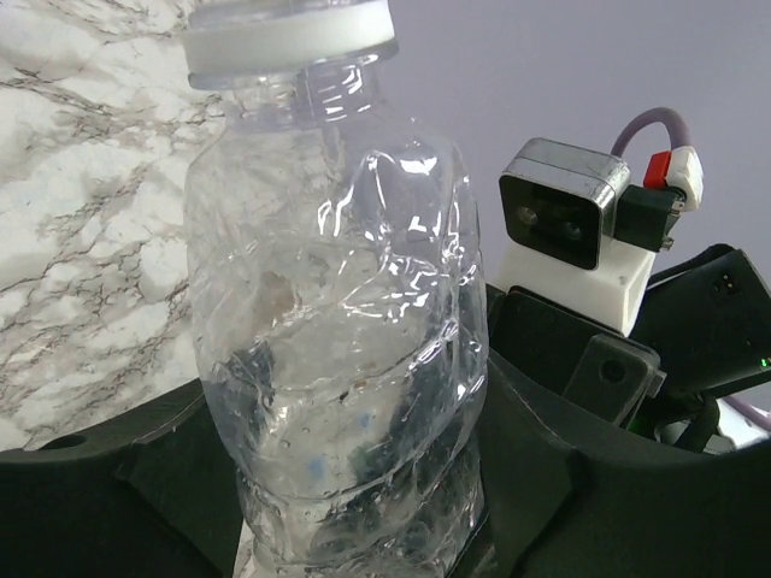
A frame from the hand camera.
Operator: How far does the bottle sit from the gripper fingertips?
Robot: About 4.6cm.
